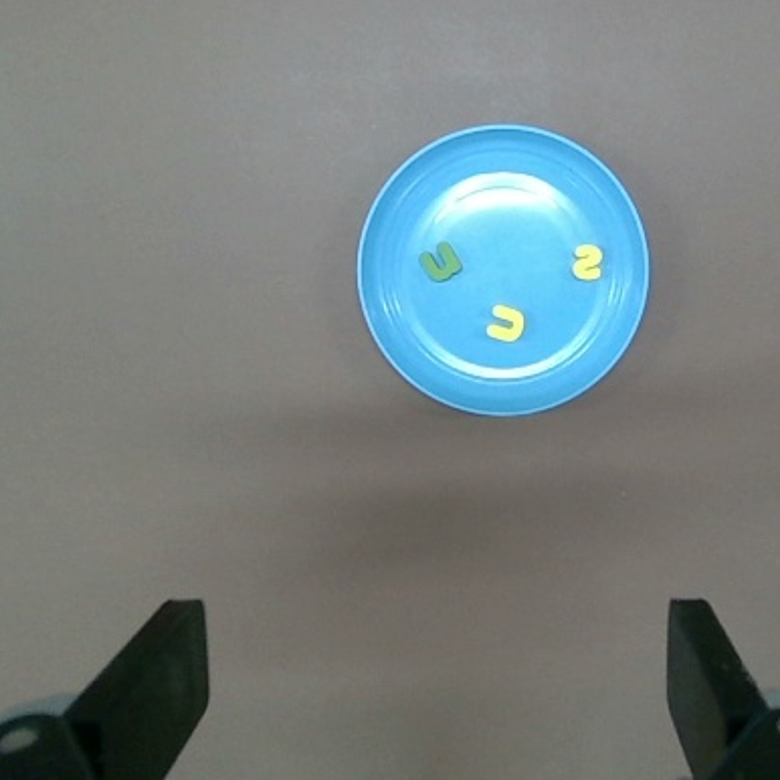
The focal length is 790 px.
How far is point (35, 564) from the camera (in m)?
0.573
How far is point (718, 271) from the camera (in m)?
0.558
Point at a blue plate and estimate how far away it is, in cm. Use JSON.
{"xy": [443, 358], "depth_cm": 55.2}
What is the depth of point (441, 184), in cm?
54.1
